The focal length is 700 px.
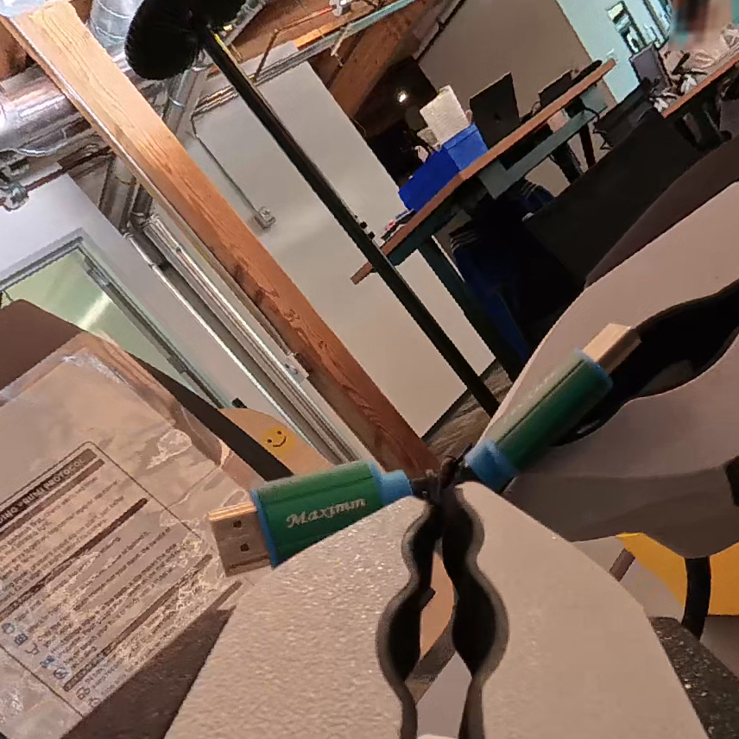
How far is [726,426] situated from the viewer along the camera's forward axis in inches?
5.09

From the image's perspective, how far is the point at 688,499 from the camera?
0.129m

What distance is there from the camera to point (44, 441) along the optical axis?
480 millimetres

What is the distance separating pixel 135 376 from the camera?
0.519 meters

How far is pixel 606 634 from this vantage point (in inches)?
3.28

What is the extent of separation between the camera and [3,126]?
324.3 cm

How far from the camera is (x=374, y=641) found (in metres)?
0.084

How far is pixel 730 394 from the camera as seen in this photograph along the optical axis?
0.436 ft

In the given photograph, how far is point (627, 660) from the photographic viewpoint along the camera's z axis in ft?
0.257
